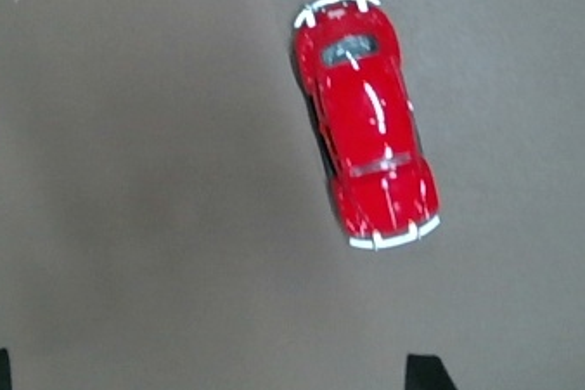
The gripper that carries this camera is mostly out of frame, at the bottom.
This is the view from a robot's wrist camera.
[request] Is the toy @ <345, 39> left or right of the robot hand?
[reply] right
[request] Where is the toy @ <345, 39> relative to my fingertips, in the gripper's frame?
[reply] 4.8 cm to the right, 8.3 cm up and 12.9 cm forward
